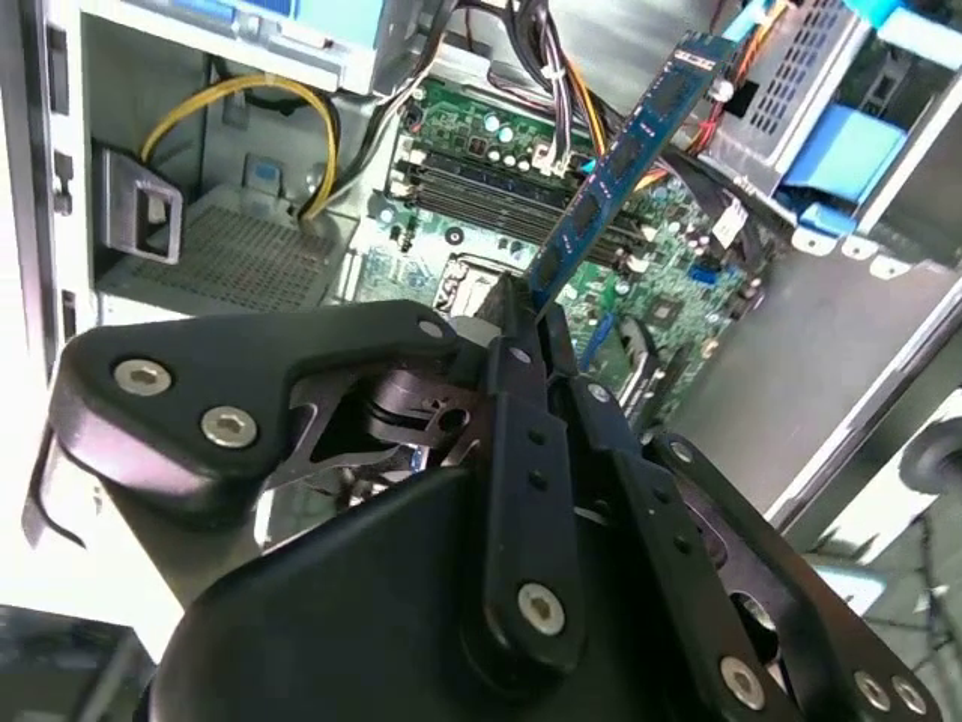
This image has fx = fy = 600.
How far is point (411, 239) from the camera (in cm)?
37.0
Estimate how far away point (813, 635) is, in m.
0.09
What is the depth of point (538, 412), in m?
0.10
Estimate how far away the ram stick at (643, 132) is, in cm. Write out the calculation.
True size ≈ 7.1 cm
Opposite edges: (530, 288), (715, 36)
Apparent size = √((715 - 530)² + (288 - 36)²) = 313 px
Distance = focal length × true size / apparent size = 600 × 7.1 / 313 = 13.6 cm
